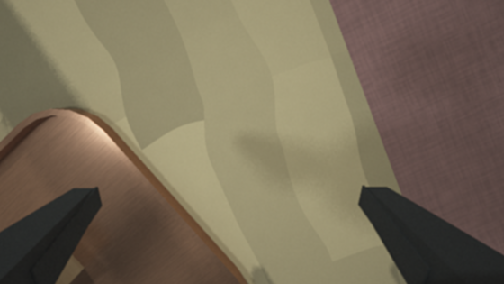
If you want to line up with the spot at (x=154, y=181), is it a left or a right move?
Left.
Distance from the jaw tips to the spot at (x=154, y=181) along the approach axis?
7.5 cm.
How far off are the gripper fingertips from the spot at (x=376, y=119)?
12.2 cm.
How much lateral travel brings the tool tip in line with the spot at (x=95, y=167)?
Left: 8.8 cm.
